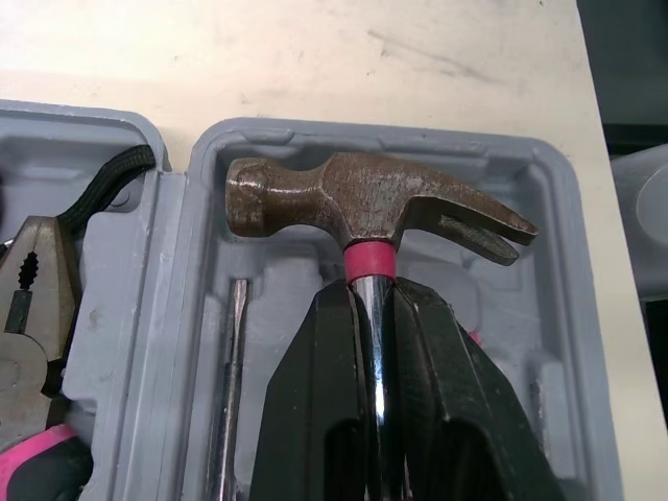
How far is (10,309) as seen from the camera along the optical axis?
0.110 meters

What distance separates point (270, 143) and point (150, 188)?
0.038 m

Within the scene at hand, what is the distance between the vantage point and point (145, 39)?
0.153m

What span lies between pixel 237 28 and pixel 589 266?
0.151 meters

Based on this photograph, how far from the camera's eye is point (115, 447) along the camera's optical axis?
0.331 feet

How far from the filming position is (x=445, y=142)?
0.427 feet

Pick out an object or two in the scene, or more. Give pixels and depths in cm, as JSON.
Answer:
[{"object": "thin metal shaft", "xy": [233, 386], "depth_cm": 10.9}, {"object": "hammer", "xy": [365, 203], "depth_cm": 9.8}]

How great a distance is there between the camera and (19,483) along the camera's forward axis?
96 mm

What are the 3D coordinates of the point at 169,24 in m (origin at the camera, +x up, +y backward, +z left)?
(0.088, -0.155, 0.065)

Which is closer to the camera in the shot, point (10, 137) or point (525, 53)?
point (10, 137)

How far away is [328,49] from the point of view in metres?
0.159

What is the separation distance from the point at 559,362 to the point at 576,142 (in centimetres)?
8.9

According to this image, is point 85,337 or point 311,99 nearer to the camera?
point 85,337

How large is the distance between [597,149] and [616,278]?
51 mm

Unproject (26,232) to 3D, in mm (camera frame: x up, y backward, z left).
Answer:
(6, -116, 90)

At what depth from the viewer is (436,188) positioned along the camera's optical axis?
0.099m

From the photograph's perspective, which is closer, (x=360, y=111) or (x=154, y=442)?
(x=154, y=442)

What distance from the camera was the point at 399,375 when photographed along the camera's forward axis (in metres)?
0.078
